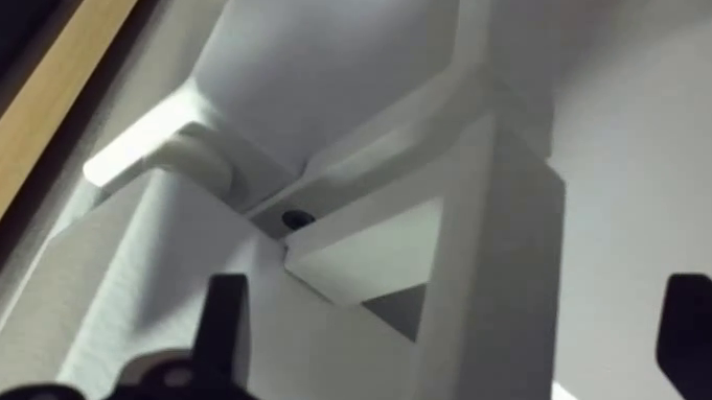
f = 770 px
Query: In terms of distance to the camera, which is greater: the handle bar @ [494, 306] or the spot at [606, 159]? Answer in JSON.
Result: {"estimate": "spot at [606, 159]"}
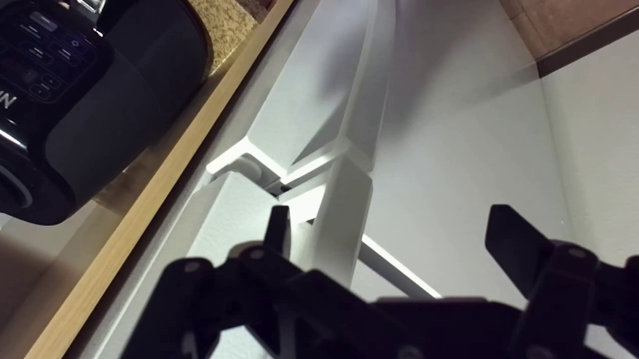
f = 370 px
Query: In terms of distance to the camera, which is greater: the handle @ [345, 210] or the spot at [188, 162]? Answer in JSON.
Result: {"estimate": "spot at [188, 162]"}
